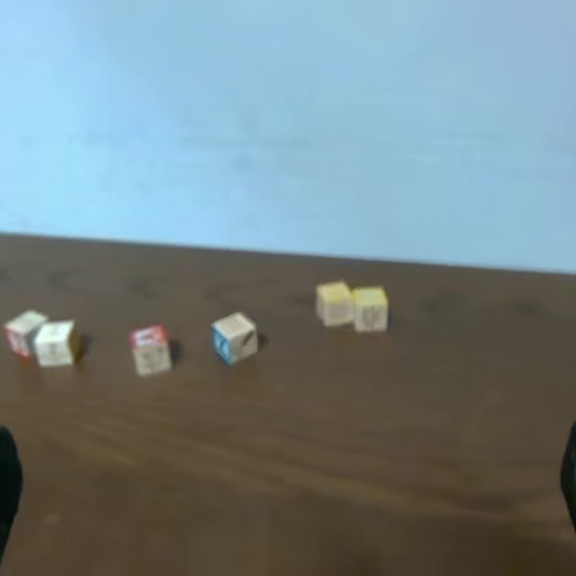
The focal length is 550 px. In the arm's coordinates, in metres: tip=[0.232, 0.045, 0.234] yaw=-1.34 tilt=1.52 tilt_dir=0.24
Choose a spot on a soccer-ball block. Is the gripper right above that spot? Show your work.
Soccer-ball block: at (234, 329)
Where the gripper would land: below the picture
Gap right in the picture ≈ -0.057 m
Gap up in the picture ≈ 0.343 m
Picture right, in the arm's axes = (cos(yaw), sin(yaw)) = (cos(-1.34), sin(-1.34)) = (0.229, -0.973)
Picture up, in the arm's axes = (-sin(yaw), cos(yaw)) = (0.973, 0.229)
Move = gap right × picture right + gap up × picture up = -0.057 × (0.229, -0.973) + 0.343 × (0.973, 0.229) = (0.321, 0.134) m
New position = tip + move = (0.232, 0.045) + (0.321, 0.134) = (0.553, 0.179) m
Length of the move = √(0.321² + 0.134²) = 0.348 m
Lined up (within 0.02 m)? 0.348 ≥ 0.02, so no
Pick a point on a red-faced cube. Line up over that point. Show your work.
Red-faced cube: at (151, 337)
Where the gripper would land: below the picture
Gap right in the picture ≈ -0.131 m
Gap up in the picture ≈ 0.335 m
Picture right, in the arm's axes = (cos(yaw), sin(yaw)) = (cos(-1.34), sin(-1.34)) = (0.229, -0.973)
Picture up, in the arm's axes = (-sin(yaw), cos(yaw)) = (0.973, 0.229)
Move = gap right × picture right + gap up × picture up = -0.131 × (0.229, -0.973) + 0.335 × (0.973, 0.229) = (0.296, 0.204) m
New position = tip + move = (0.232, 0.045) + (0.296, 0.204) = (0.528, 0.249) m
Length of the move = √(0.296² + 0.204²) = 0.359 m
Lined up already (within 0.02 m)? 0.359 ≥ 0.02, so no
